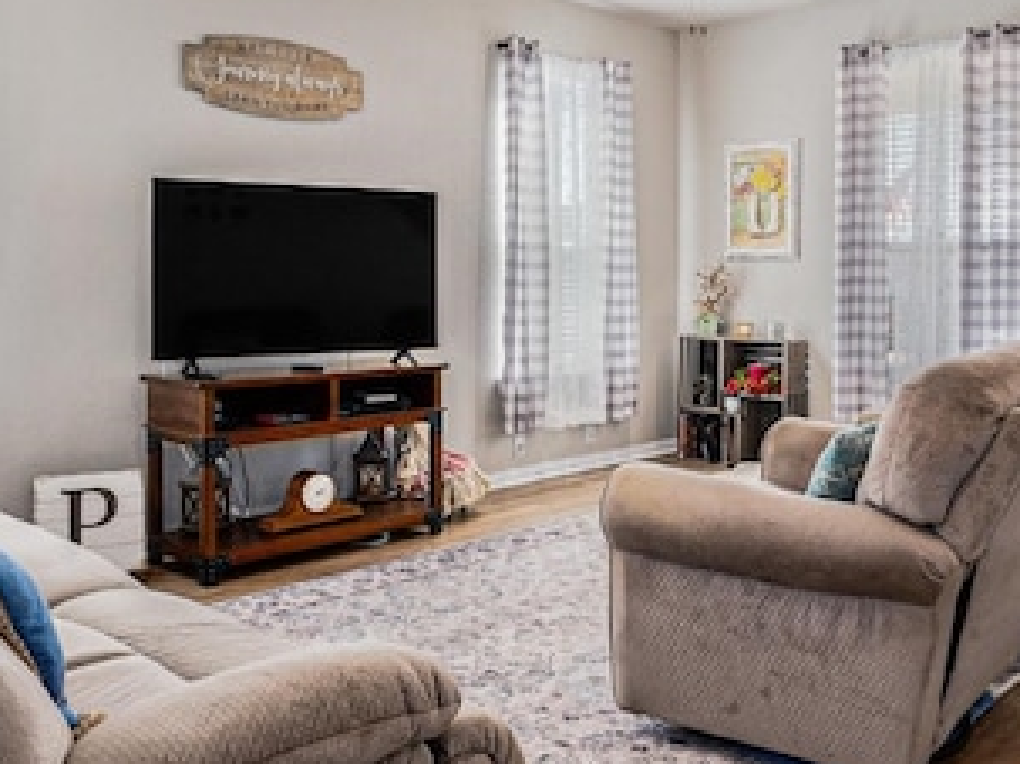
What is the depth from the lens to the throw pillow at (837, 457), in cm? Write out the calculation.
Opposite edges: (856, 422), (830, 501)
Actual size across the line of sight: about 20.3 cm
Size in the image = sqrt((856 - 830)^2 + (501 - 422)^2) = 83 px
Focal length: about 1120 px
Depth = focal length * actual size / size in the image = 1120 * 20.3 / 83 = 273.9 cm
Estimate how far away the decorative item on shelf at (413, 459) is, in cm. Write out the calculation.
Opposite edges: (415, 424), (411, 498)
Actual size across the line of sight: about 33.3 cm
Size in the image = sqrt((415 - 411)^2 + (498 - 424)^2) = 74 px
Depth = focal length * actual size / size in the image = 1120 * 33.3 / 74 = 504.0 cm
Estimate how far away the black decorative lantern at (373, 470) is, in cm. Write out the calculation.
Opposite edges: (371, 429), (375, 503)
Actual size across the line of sight: about 32.5 cm
Size in the image = sqrt((375 - 371)^2 + (503 - 429)^2) = 74 px
Depth = focal length * actual size / size in the image = 1120 * 32.5 / 74 = 491.9 cm
